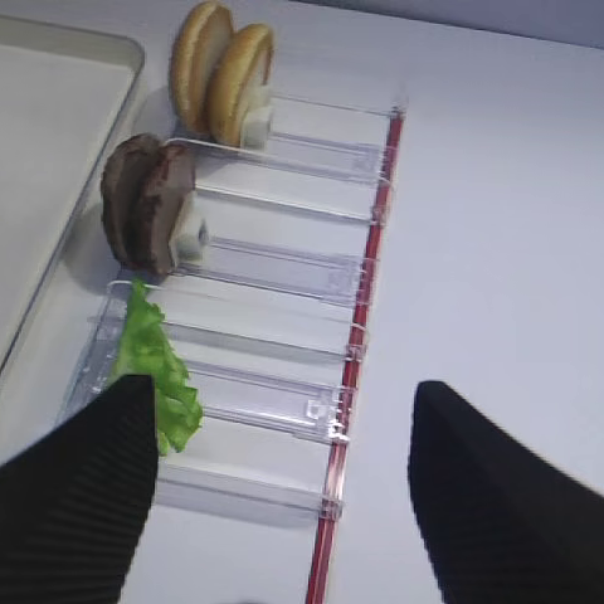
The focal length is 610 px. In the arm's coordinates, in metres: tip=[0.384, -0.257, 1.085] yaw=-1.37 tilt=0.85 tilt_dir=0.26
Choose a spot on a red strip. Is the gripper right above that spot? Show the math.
Red strip: pixel (371, 251)
Going straight down, the gripper lands at: (314, 534)
Error right in the image ≈ 0.046 m
Error up in the image ≈ 0.201 m
Image right, in the arm's axes = (cos(yaw), sin(yaw)) = (cos(-1.37), sin(-1.37)) = (0.199, -0.980)
Image up, in the arm's axes = (-sin(yaw), cos(yaw)) = (0.980, 0.199)
Move = error right · image right + error up · image up = 0.046 · (0.199, -0.980) + 0.201 · (0.980, 0.199) = (0.206, -0.005) m
Goal = tip + move = (0.384, -0.257) + (0.206, -0.005) = (0.590, -0.262) m
Distance to move = √(0.206² + (-0.005)²) = 0.206 m
Lined up (within 0.02 m)? 0.206 ≥ 0.02, so no
